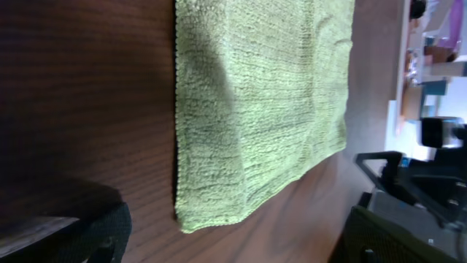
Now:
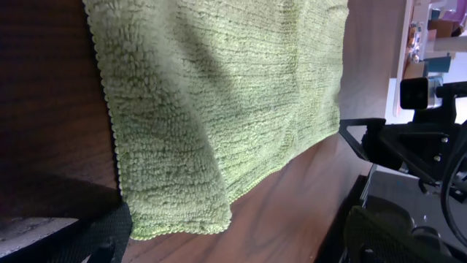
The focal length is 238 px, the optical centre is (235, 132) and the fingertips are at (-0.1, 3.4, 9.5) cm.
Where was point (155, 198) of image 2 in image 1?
[205, 195]
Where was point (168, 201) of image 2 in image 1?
[211, 198]
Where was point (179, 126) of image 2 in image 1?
[227, 137]
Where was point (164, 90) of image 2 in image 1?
[226, 110]
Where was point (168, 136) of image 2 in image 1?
[218, 145]
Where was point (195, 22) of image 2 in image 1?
[244, 59]
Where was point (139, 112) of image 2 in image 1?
[199, 126]
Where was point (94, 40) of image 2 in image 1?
[178, 73]
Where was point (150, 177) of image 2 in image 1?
[202, 177]
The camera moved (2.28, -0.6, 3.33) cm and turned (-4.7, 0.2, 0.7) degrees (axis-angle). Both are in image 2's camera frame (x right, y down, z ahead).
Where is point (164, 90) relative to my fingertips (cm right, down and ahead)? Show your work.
In image 1: (226, 110)
Lens distortion: small
Without the rotation = (226, 110) rotated by (4.7, -0.2, -0.7) degrees = (225, 90)
Disparity in x = 225 - 164 = 61 px
Pixels from centre = 225 - 235 = -10 px
Depth = (focal length * move right - pixels from centre * move ahead) / disparity = (238 * 2.28 - (-10) * 3.33) / 61 = (542.64 - (-33.3)) / 61 = 575.94 / 61 = 9.4 cm
Right of the camera = (x - centre x) * depth / focal length = (164 - 235) * 9.4 / 238 = -2.8 cm
Down from the camera = (y - centre y) * depth / focal length = (90 - 132) * 9.4 / 238 = -1.7 cm
Offset = (right, down, depth) - fingertips = (-2.8, -1.7, 9.4) - (-0.1, 3.4, 9.5) = (-2.7, -5.1, -0.1) cm
If I closed now, would that point be between the fingertips? no
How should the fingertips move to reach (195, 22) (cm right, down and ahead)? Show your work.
In image 1: (244, 59)
Lens distortion: small
Without the rotation = (244, 59) rotated by (4.7, -0.2, -0.7) degrees = (242, 37)
Disparity in x = 242 - 195 = 47 px
Pixels from centre = 242 - 235 = 7 px
Depth = (focal length * move right - pixels from centre * move ahead) / disparity = (238 * 2.28 - 7 * 3.33) / 47 = (542.64 - 23.31) / 47 = 519.33 / 47 = 11.0 cm
Right of the camera = (x - centre x) * depth / focal length = (195 - 235) * 11.0 / 238 = -1.8 cm
Down from the camera = (y - centre y) * depth / focal length = (22 - 132) * 11.0 / 238 = -5.1 cm
Offset = (right, down, depth) - fingertips = (-1.8, -5.1, 11.0) - (-0.1, 3.4, 9.5) = (-1.7, -8.5, 1.5) cm
If I closed now, would that point be between the fingertips? no
